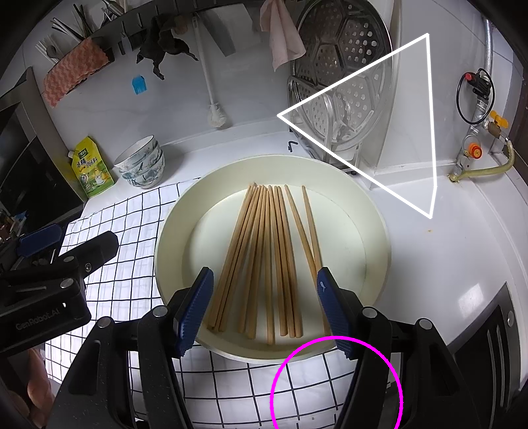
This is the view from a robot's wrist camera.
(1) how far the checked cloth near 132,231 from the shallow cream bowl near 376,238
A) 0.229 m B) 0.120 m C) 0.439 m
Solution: C) 0.439 m
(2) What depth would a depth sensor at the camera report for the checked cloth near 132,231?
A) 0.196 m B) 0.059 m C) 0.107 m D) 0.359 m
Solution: D) 0.359 m
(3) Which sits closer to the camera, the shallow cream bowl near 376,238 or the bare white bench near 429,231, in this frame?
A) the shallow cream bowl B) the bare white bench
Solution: A) the shallow cream bowl
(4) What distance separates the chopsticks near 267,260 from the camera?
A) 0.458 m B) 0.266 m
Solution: B) 0.266 m
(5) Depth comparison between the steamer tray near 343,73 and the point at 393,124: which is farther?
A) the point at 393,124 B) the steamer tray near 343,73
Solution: A) the point at 393,124
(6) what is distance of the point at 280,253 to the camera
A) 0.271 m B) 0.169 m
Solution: A) 0.271 m
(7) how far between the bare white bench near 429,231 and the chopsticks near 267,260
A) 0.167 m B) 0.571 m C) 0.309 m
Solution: C) 0.309 m
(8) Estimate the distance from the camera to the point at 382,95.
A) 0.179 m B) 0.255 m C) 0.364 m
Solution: A) 0.179 m
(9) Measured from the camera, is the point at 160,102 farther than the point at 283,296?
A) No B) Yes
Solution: B) Yes
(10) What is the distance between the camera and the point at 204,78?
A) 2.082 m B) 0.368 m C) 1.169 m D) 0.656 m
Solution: B) 0.368 m
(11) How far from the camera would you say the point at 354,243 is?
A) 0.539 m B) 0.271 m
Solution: B) 0.271 m
